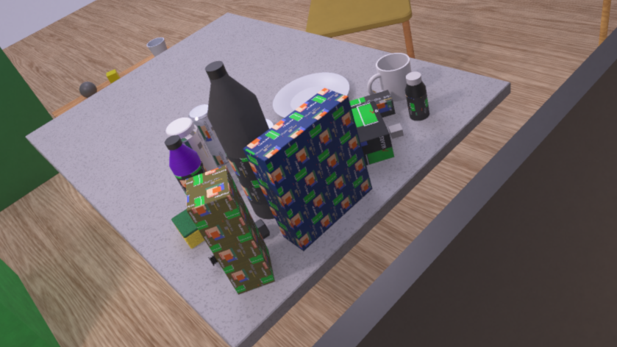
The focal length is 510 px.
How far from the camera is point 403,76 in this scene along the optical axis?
3.597 feet

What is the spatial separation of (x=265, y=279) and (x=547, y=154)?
56.5 centimetres

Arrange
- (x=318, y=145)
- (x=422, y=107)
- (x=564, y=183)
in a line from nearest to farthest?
1. (x=564, y=183)
2. (x=318, y=145)
3. (x=422, y=107)

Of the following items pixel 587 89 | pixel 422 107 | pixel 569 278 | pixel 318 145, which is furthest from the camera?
pixel 422 107

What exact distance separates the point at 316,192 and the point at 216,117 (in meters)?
0.205

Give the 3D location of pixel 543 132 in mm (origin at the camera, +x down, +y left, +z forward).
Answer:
(-29, -169, 363)

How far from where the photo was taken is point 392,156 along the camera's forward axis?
998 millimetres

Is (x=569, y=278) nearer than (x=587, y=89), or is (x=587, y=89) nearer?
(x=587, y=89)

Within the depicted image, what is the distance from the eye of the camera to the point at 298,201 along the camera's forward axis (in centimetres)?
83.0

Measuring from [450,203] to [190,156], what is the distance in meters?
0.706

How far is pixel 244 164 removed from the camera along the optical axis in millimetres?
876

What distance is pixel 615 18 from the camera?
7.819 feet

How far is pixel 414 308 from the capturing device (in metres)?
0.313

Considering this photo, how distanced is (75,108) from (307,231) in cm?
102.4

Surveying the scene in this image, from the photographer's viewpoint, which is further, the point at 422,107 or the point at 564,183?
the point at 422,107

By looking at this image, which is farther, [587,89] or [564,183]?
[564,183]

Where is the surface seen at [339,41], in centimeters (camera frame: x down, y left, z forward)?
(-36.9, -8.6, 141.8)

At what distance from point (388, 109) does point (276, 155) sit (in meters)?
0.415

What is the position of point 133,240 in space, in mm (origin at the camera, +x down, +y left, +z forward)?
(133, 351, 1030)

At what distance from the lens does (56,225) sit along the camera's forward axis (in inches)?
93.24

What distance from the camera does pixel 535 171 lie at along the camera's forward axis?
0.368m

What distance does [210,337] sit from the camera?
167.9 centimetres

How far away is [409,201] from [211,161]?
100.4cm
